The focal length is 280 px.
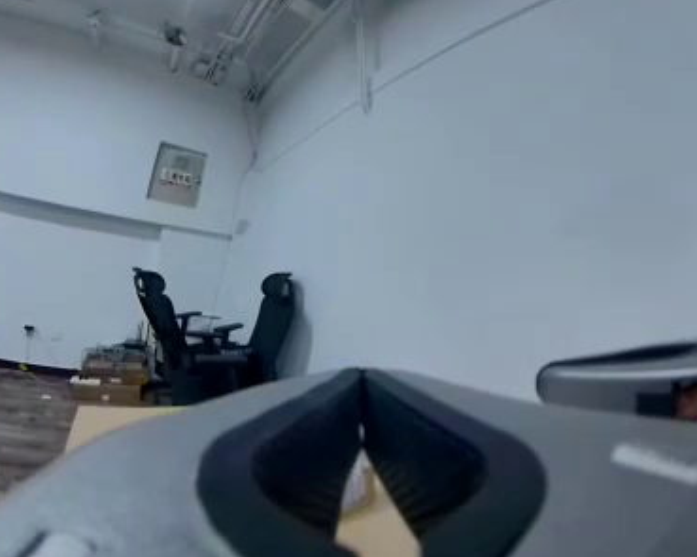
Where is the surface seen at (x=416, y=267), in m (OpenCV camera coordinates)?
(0.250, -0.039, 1.037)

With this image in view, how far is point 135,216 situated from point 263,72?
173.1 cm

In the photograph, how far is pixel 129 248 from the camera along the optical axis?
2.06m

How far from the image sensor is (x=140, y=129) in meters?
1.91

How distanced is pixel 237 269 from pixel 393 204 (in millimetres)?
1824

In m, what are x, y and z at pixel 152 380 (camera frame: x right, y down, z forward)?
(-1.521, 0.846, 1.978)

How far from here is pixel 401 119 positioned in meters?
1.12

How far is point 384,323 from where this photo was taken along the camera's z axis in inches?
44.87

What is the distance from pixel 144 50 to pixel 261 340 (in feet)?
8.99

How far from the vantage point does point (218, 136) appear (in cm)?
233.4

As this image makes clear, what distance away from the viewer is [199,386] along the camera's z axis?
1400 mm

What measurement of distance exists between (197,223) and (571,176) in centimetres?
260.0

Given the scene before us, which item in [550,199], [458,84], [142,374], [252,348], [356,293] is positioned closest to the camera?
[550,199]

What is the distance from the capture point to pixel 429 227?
994 millimetres

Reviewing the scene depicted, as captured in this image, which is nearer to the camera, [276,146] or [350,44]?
[350,44]

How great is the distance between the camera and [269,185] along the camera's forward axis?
2161 millimetres

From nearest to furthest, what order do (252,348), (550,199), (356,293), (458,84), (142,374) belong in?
(550,199), (458,84), (356,293), (252,348), (142,374)

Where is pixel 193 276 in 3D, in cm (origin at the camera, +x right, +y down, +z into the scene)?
(-136.6, 1.3, 236.0)

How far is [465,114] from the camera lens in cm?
87.5

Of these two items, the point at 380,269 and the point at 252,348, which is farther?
the point at 252,348

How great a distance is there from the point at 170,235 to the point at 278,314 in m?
1.42

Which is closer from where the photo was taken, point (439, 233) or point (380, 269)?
point (439, 233)

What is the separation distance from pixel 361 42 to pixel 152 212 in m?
2.08
